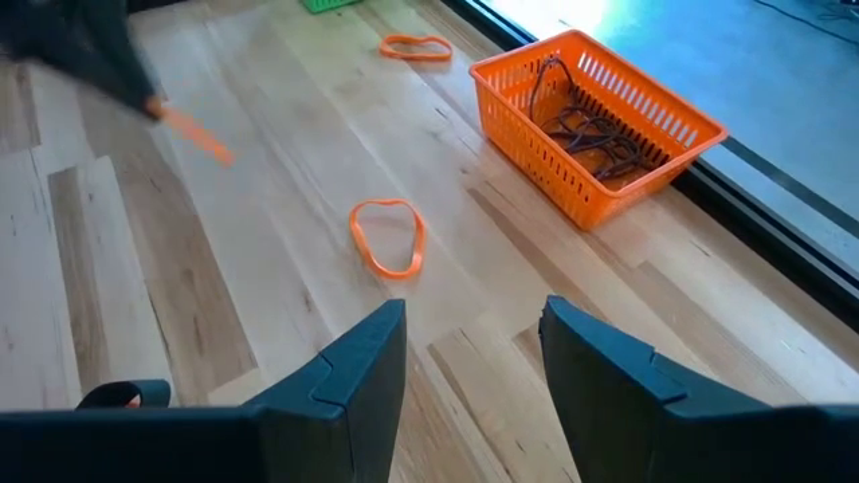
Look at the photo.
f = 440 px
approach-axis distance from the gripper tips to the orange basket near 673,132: 23.0 cm
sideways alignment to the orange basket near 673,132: 16.1 cm right
